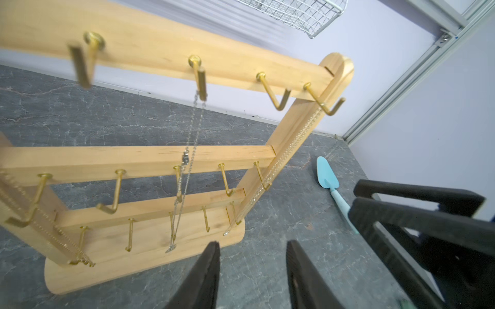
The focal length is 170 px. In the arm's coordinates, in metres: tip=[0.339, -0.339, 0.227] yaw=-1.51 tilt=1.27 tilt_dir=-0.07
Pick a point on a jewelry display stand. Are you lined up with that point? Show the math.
Jewelry display stand: at (134, 157)
Going straight down, the gripper lands at: (190, 300)
Gap right in the picture ≈ -0.084 m
Gap up in the picture ≈ 0.059 m
Picture right, in the arm's axes = (cos(yaw), sin(yaw)) = (cos(-1.51), sin(-1.51)) = (0.061, -0.998)
Picture up, in the arm's axes = (-sin(yaw), cos(yaw)) = (0.998, 0.061)
Move = gap right × picture right + gap up × picture up = -0.084 × (0.061, -0.998) + 0.059 × (0.998, 0.061) = (0.054, 0.087) m
Target = tip + move = (0.339, -0.339) + (0.054, 0.087) = (0.393, -0.252) m
Distance to move = √(0.054² + 0.087²) = 0.102 m
Lined up (within 0.02 m)? 0.102 ≥ 0.02, so no
